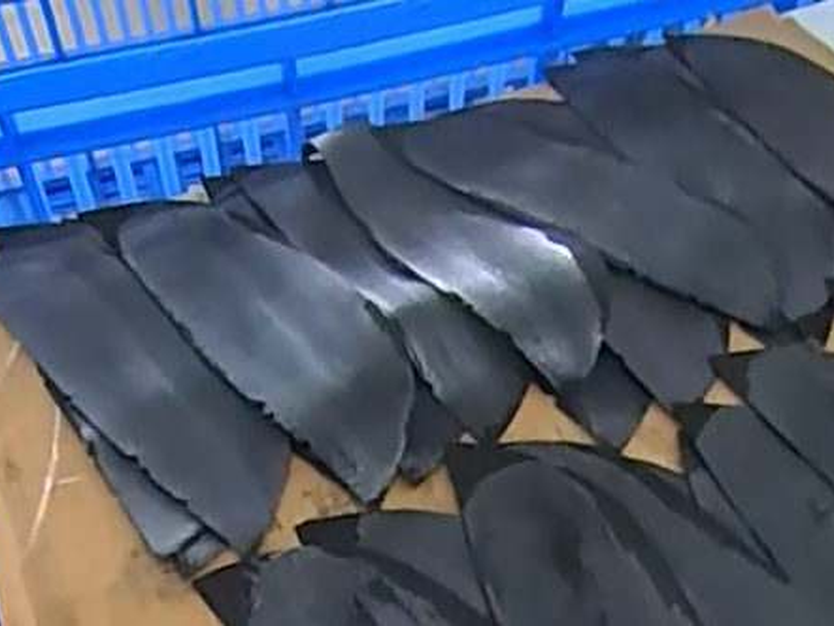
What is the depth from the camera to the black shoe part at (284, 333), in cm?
35.4
